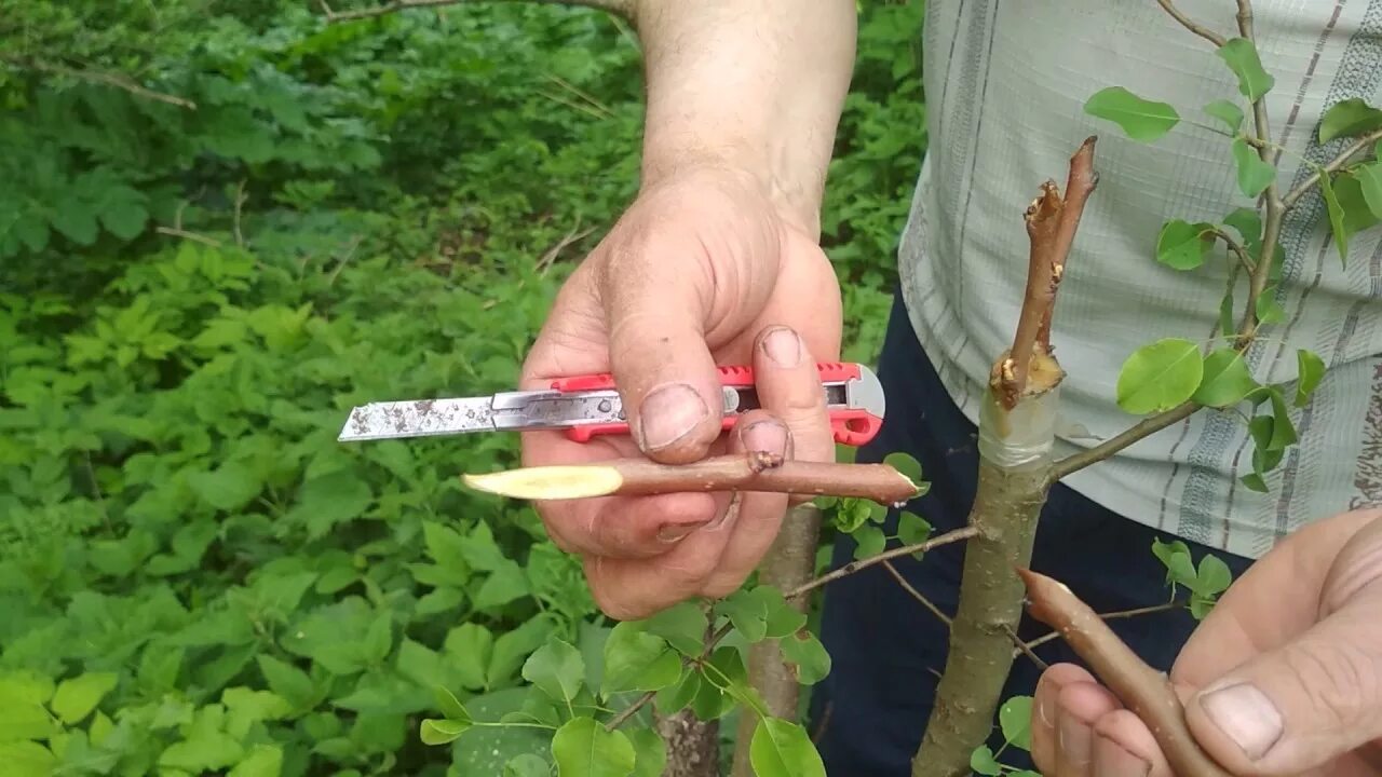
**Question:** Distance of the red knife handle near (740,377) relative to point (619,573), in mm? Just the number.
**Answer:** 69

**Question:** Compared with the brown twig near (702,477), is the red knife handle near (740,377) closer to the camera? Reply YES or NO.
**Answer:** NO

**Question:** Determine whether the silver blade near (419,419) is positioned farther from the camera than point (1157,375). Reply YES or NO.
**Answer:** YES

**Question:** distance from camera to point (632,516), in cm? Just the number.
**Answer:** 36.7

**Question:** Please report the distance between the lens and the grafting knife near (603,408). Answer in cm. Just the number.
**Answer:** 40.3

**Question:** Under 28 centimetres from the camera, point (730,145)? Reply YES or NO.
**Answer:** NO

